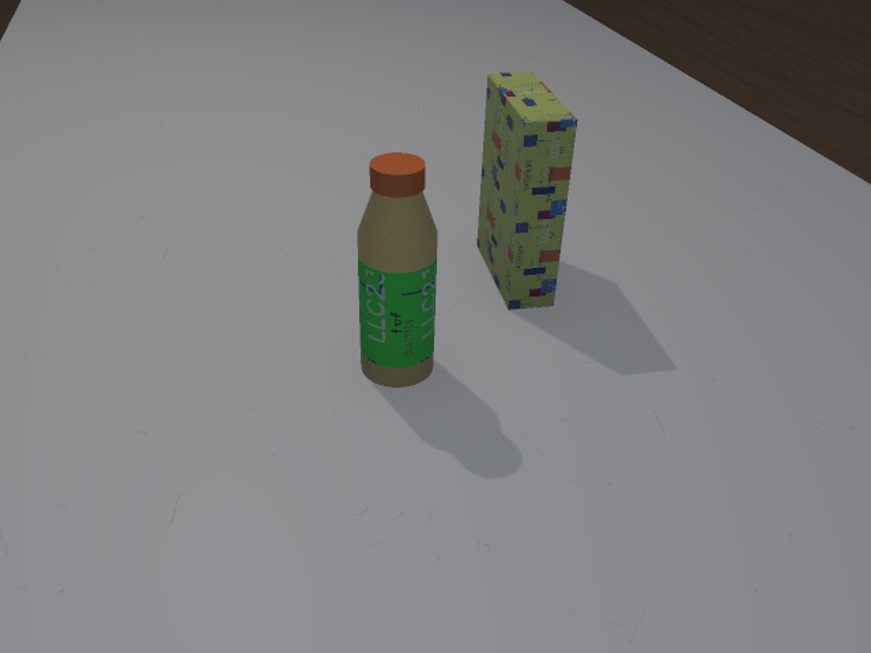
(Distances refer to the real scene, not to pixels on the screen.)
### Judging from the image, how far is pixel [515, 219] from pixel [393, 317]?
12 centimeters

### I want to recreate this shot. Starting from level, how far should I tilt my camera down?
34 deg

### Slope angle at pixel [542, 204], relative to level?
90 deg

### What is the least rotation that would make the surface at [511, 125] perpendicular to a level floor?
0 deg

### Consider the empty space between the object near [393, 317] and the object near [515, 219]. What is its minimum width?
8 centimeters

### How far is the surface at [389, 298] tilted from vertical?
0 deg

